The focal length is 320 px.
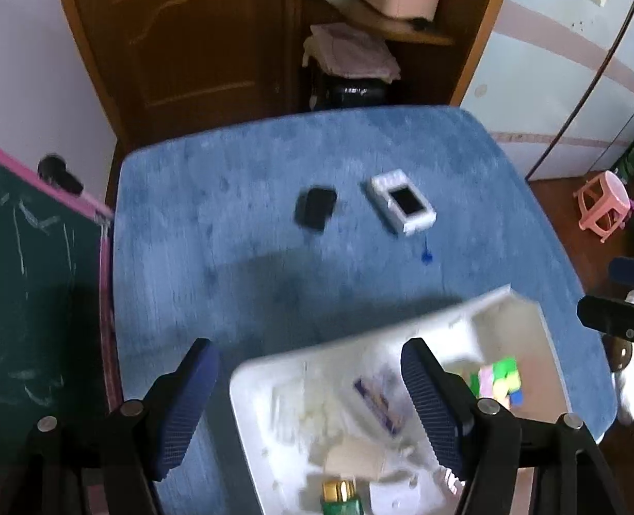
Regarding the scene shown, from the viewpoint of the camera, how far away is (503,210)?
431mm

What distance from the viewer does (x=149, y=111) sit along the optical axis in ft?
3.912

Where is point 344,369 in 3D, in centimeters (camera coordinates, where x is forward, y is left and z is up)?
(31.5, -2.9, -11.6)

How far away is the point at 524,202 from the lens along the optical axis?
44.5cm

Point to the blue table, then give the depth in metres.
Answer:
(213,237), 0.373 metres

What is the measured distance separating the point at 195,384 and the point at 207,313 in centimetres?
25.6

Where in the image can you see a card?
[380,402]

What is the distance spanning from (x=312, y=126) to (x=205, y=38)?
938 mm

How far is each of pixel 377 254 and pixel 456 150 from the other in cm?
26.1

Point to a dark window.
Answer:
[404, 203]

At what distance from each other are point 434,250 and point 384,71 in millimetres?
841

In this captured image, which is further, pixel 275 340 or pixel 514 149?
pixel 514 149

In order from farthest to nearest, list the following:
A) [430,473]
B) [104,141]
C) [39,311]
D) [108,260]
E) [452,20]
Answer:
[104,141], [452,20], [108,260], [39,311], [430,473]

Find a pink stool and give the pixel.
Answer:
(602, 203)

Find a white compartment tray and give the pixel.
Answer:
[254, 412]

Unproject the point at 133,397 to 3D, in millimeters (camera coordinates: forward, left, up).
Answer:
(279, 199, -152)

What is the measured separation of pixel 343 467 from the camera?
9.77 inches

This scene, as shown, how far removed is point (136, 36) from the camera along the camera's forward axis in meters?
0.855

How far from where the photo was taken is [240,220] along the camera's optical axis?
386mm

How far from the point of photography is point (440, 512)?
24.4 centimetres

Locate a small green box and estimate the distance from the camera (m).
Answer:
(342, 502), 0.224 m

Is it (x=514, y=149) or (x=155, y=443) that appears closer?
(x=155, y=443)

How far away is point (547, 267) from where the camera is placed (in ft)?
1.289
